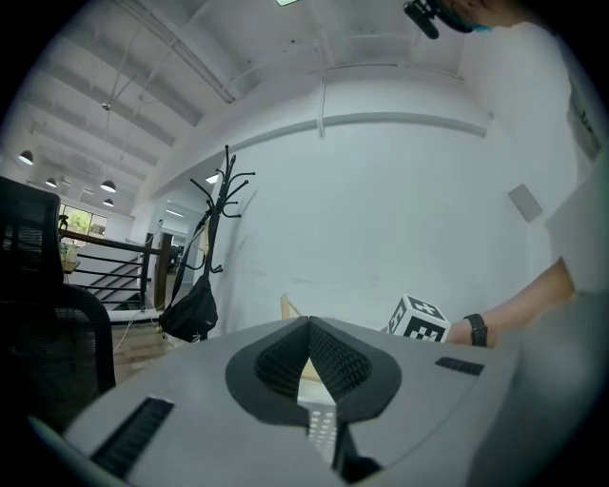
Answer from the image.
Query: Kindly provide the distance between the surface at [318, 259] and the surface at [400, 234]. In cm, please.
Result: Close to 42.2 centimeters.
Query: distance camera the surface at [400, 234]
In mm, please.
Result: The depth is 624 millimeters.
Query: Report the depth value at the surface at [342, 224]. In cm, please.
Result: It's 72.3 centimeters away.
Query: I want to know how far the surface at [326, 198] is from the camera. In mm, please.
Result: I'd say 776 millimeters.
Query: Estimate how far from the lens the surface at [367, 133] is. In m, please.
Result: Roughly 0.769 meters from the viewpoint.
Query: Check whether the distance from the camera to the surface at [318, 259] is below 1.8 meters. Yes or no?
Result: Yes.
